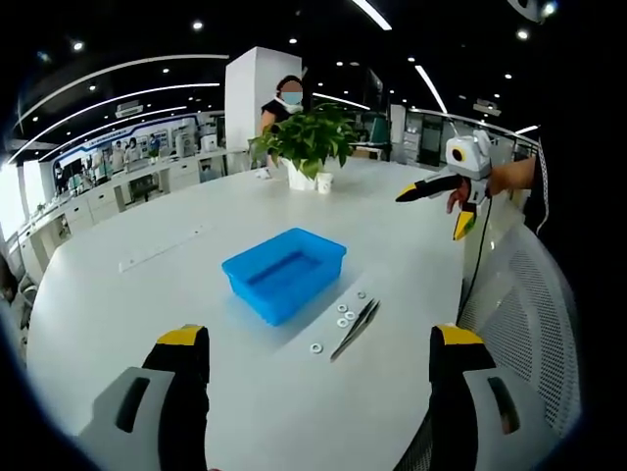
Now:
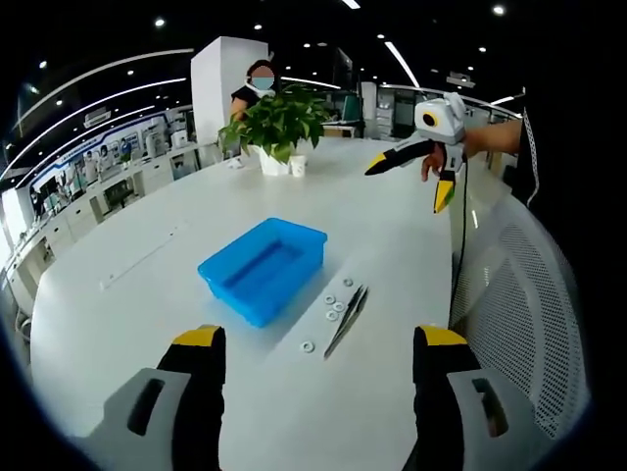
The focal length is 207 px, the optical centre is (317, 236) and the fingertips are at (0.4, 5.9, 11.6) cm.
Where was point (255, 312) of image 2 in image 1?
[271, 311]
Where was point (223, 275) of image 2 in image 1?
[246, 273]
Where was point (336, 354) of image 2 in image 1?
[343, 358]
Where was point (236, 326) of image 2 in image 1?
[251, 322]
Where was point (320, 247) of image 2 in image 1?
[339, 260]
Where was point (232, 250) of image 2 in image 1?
[256, 253]
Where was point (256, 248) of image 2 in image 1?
[278, 254]
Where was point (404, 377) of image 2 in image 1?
[405, 385]
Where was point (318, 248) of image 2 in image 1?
[337, 261]
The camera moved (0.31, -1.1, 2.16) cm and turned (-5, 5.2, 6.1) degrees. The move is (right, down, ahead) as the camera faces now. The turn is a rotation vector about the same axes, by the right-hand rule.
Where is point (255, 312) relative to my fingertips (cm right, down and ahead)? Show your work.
In image 1: (271, 311)
Lens distortion: too large to triangulate
Estimated depth ≈ 21.4 cm
Right of the camera ≈ -7.0 cm
Down from the camera ≈ 8.5 cm
From the fingertips = (right, down, depth) − fingertips = (-7.0, 8.5, 21.4) − (0.4, 5.9, 11.6) = (-7.4, 2.6, 9.8) cm
Between the fingers? no
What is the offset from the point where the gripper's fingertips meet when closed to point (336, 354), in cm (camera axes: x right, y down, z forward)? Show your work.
In image 1: (343, 358)
Lens distortion: large, but it mostly cancels out here
Corrected for the turn = (343, 358) rotated by (5, -5.2, -6.1) degrees = (335, 332)
Disparity in y = 332 − 354 = -22 px
Pixels from centre = 332 − 236 = 96 px
Depth = (focal length × move down − pixels from centre × move ahead) ÷ disparity = (207 × (-1.1) − 96 × 2.16) ÷ (-22) = (-227.7 − 207.36) ÷ (-22) = -435.06 ÷ (-22) = 19.8 cm
Right of the camera ≈ 2.0 cm
Down from the camera ≈ 12.8 cm
From the fingertips = (right, down, depth) − fingertips = (2.0, 12.8, 19.8) − (0.4, 5.9, 11.6) = (1.6, 6.9, 8.2) cm
Between the fingers? no
